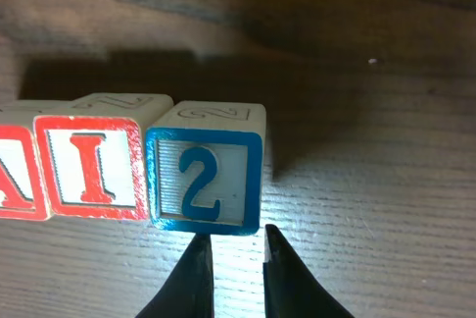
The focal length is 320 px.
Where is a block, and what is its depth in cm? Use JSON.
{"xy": [205, 140], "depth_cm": 7.7}
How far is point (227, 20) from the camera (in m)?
0.096
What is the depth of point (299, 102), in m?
0.101
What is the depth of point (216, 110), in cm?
9.3
